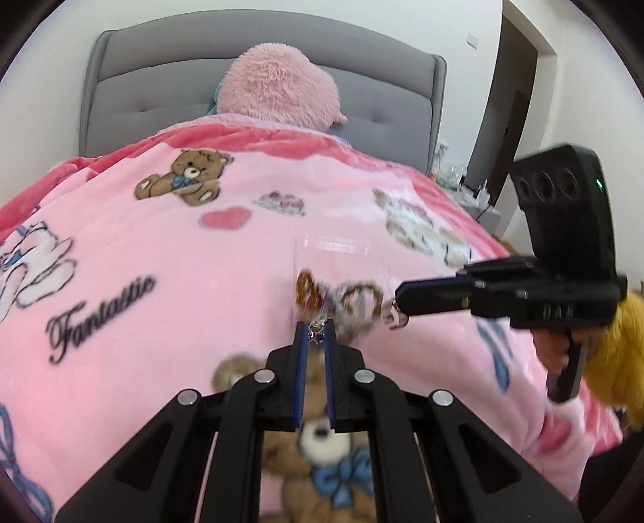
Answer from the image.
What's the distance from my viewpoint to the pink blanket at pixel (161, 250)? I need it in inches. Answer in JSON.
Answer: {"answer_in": 10.7}
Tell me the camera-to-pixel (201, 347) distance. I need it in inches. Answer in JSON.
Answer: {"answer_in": 8.0}
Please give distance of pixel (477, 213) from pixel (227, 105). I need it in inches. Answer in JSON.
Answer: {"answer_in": 44.7}
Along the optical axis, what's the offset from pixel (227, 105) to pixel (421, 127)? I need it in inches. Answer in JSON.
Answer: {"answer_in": 12.5}
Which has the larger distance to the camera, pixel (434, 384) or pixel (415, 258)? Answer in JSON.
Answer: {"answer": "pixel (415, 258)"}
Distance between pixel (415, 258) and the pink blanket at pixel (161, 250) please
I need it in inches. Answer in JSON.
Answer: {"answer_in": 14.3}
